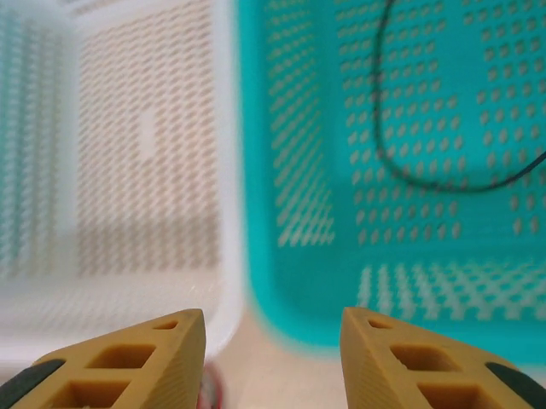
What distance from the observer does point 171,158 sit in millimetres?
306

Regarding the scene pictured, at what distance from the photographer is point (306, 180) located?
22.0 centimetres

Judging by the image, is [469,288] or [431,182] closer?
[469,288]

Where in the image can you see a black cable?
(409, 177)

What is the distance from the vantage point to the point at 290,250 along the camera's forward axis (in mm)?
183

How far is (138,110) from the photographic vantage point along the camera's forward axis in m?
0.326

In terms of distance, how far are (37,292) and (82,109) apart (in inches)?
7.33

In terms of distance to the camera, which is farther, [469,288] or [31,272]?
[31,272]

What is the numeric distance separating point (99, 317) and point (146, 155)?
150mm

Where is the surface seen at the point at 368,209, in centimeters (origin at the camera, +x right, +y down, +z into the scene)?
(7.2, 0.5, 24.9)

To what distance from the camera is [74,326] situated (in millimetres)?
220

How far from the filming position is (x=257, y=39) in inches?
7.09

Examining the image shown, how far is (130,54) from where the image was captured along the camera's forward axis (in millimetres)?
338

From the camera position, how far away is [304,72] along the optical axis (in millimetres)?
242

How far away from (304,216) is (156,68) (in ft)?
0.736

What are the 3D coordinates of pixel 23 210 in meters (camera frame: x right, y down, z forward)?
(-0.227, 0.007, 0.305)

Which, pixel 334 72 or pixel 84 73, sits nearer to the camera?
pixel 334 72

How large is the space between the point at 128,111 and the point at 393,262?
0.279 meters
